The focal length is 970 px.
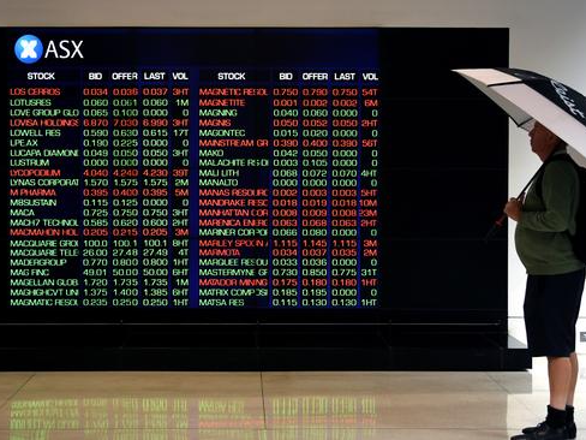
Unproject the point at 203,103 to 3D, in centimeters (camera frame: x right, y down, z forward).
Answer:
(-59, -76, 636)

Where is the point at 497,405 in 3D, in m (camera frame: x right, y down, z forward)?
(1.12, 1.01, 5.32)

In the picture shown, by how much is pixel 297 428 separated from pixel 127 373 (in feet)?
5.53

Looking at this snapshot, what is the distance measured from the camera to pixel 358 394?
18.2ft

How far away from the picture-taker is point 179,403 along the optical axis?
5.33m

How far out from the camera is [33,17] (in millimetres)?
6485

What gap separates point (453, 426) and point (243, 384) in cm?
147

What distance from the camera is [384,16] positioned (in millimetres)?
6593

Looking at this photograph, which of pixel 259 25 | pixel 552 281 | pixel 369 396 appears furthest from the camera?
pixel 259 25

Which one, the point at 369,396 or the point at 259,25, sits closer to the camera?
the point at 369,396

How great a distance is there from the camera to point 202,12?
21.5ft

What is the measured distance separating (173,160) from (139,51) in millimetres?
749

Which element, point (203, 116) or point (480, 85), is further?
point (203, 116)

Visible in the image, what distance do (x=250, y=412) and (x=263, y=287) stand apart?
1433 millimetres

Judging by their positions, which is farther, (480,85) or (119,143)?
(119,143)

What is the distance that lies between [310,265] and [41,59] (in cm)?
222

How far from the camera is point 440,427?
482 centimetres

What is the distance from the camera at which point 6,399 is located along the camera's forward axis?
17.6ft

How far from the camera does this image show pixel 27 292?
634 cm

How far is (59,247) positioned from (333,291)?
182 cm

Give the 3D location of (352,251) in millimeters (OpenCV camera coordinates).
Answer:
(393, 210, 6423)

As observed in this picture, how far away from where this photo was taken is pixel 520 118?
4.98 m

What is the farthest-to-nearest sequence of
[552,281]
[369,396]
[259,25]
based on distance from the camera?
[259,25] > [369,396] > [552,281]
